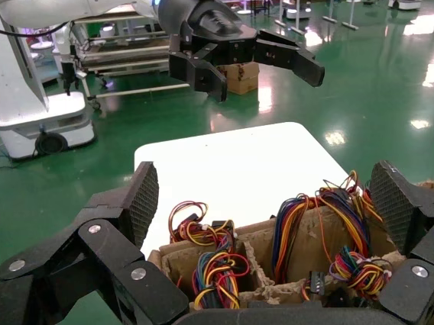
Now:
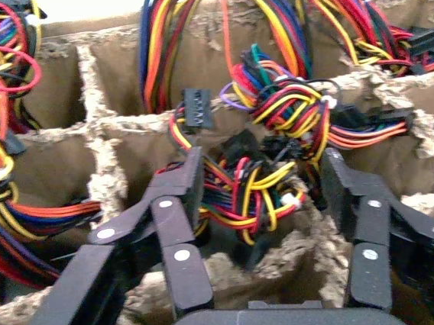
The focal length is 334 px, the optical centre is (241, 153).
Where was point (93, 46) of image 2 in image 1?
[251, 241]
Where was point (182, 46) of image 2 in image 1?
[296, 237]
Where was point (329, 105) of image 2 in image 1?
[389, 274]
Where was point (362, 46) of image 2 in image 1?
hidden
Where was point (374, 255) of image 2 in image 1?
on the gripper
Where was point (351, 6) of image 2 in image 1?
hidden
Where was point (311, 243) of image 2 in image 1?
out of view
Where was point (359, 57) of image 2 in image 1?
hidden
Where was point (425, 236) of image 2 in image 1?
on the gripper
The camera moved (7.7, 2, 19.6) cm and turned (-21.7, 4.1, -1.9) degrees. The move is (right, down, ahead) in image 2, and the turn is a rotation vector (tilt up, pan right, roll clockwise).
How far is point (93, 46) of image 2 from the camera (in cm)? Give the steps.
Same point in image 1: (251, 241)
Lens distortion: small
Without the rotation = (251, 241) rotated by (21.7, -4.1, 1.9) degrees = (226, 112)
Shift in x = 226 - 93 = 133 px
Pixels from centre = 226 - 241 = -15 px
Depth = (focal length × move right - pixels from centre × move ahead) / shift = (334 × 7.7 - (-15) × 19.6) / 133 = (2571.8 - (-294)) / 133 = 2865.8 / 133 = 21.5 cm
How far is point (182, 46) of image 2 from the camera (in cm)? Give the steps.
Same point in image 1: (296, 237)
Lens distortion: small
Without the rotation = (296, 237) rotated by (21.7, -4.1, 1.9) degrees = (270, 110)
Shift in x = 270 - 182 = 88 px
Pixels from centre = 270 - 241 = 29 px
Depth = (focal length × move right - pixels from centre × move ahead) / shift = (334 × 7.7 - 29 × 19.6) / 88 = (2571.8 - 568.4) / 88 = 2003.4 / 88 = 22.8 cm
